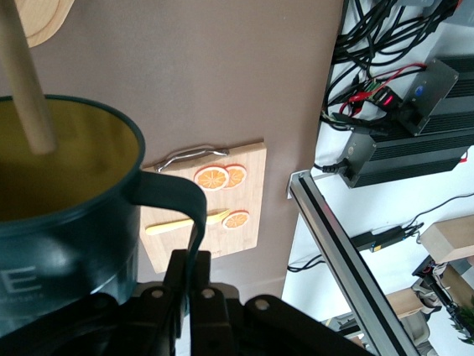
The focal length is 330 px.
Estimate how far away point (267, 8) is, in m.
0.372
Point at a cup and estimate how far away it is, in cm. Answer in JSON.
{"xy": [39, 230], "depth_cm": 8.8}
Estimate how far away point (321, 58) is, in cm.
44.1
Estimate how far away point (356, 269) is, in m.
0.486
